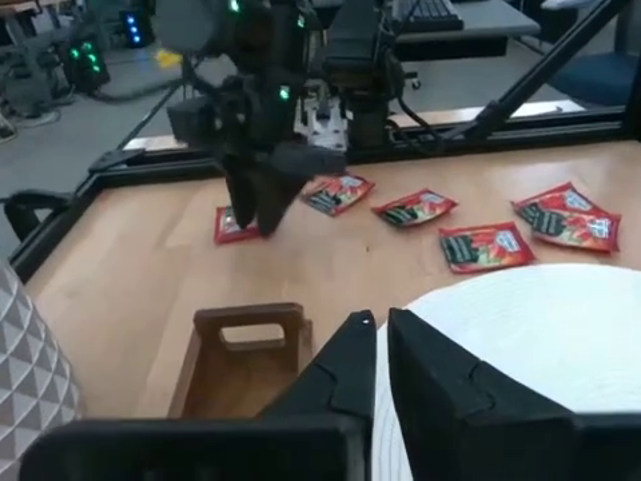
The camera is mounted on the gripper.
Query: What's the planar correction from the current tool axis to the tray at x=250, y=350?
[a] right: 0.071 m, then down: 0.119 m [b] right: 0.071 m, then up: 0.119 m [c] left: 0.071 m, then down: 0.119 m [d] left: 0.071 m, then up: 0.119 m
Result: c
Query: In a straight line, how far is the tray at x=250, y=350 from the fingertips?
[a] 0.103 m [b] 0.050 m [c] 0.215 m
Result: c
